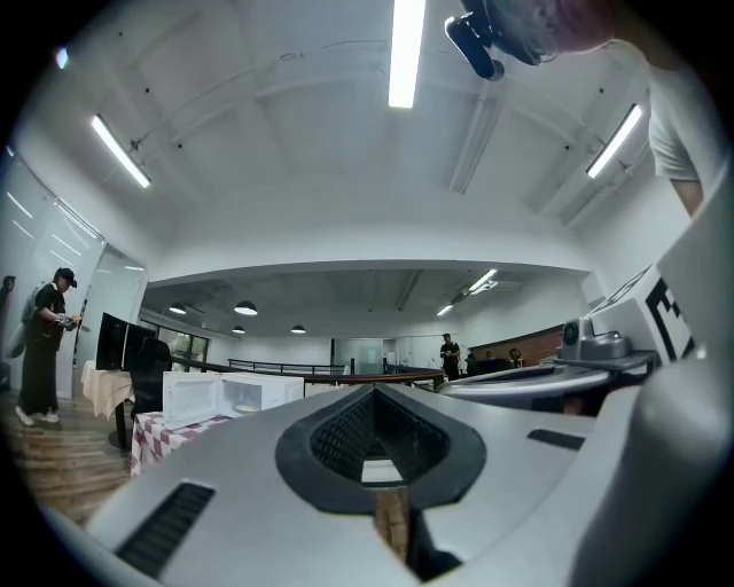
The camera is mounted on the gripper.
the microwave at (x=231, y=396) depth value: 0.80 meters
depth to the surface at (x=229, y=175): 2.00 meters
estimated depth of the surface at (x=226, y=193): 2.26 meters
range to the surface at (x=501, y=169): 1.84 meters
